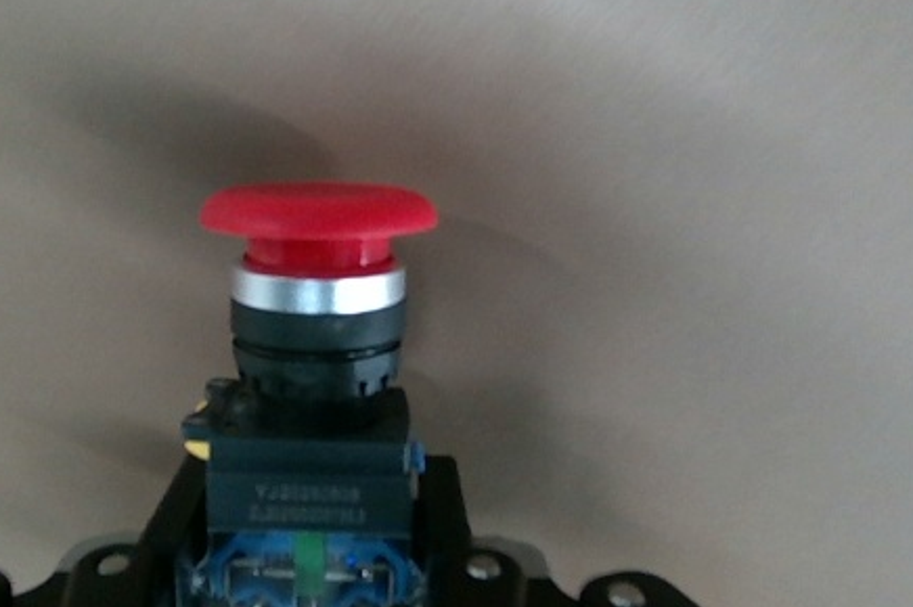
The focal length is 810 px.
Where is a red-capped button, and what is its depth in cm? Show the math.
Position in the image: (304, 229)
Edge pixels: (208, 230), (428, 230)
Span in pixels = 428 - 208 = 220 px
Real span ~ 3.6 cm
Distance = focal length * real span / span in pixels = 810 * 3.6 / 220 = 13.3 cm
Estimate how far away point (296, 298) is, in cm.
12.7
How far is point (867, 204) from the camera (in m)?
0.155
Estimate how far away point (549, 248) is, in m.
0.160
